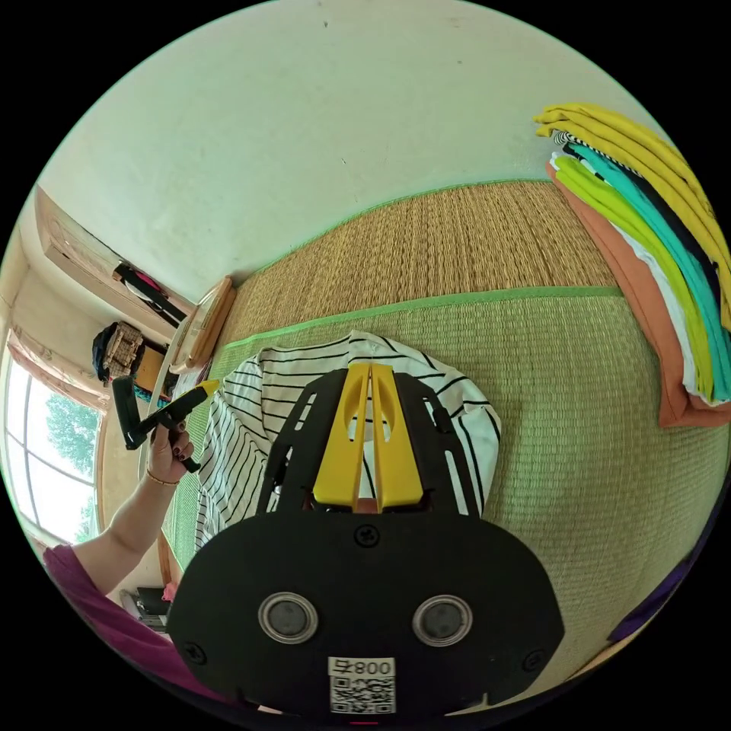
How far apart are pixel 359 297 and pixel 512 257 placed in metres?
0.242

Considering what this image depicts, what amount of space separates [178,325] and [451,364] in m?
1.434

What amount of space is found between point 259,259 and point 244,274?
0.421ft

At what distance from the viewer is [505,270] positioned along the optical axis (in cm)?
22.8

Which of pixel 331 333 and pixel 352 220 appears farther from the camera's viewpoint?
pixel 352 220

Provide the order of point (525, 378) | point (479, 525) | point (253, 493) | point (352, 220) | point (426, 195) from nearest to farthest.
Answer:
point (479, 525) → point (525, 378) → point (253, 493) → point (426, 195) → point (352, 220)

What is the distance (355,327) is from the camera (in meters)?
0.321

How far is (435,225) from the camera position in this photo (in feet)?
1.022

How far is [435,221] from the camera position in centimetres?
31.5

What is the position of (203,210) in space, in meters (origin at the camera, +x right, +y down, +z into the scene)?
(-0.498, -0.489, 0.425)

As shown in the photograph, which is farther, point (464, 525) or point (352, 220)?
point (352, 220)

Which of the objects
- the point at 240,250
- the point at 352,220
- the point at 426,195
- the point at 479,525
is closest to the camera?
the point at 479,525

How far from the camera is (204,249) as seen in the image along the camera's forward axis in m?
0.582

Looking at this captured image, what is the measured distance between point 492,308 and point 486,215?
0.652 ft

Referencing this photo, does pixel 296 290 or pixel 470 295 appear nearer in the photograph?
pixel 470 295

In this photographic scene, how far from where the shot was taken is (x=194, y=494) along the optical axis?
1.382 ft

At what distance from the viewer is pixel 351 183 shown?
0.374 meters

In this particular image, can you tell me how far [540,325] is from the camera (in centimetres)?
18.5

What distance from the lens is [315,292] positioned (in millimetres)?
416

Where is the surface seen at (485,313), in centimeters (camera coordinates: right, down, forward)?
(14.2, -6.7, 22.5)

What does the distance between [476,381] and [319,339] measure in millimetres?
249

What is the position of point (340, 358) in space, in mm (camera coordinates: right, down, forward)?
(-36, -17, 309)

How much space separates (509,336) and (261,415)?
0.397 m
